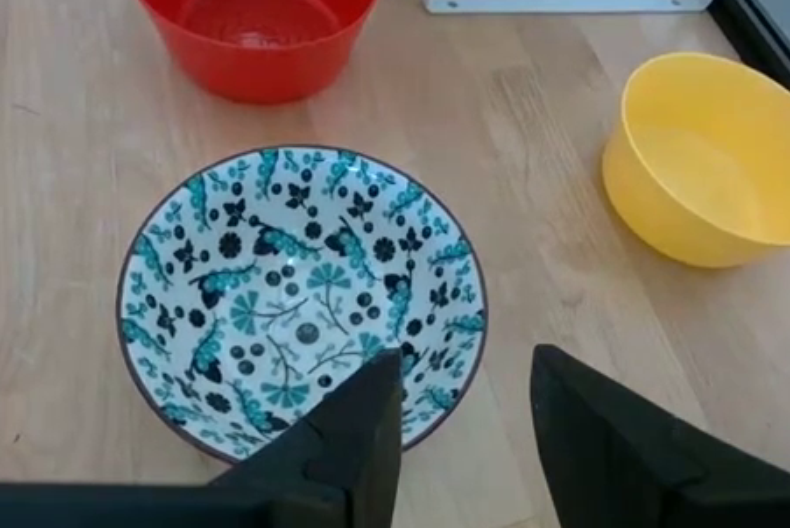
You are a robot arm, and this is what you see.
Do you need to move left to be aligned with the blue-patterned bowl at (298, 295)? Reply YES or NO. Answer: YES
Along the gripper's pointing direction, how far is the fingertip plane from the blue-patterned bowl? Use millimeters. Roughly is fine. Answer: 120 mm
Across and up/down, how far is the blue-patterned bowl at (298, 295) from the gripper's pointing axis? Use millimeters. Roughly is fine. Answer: 55 mm to the left, then 35 mm down
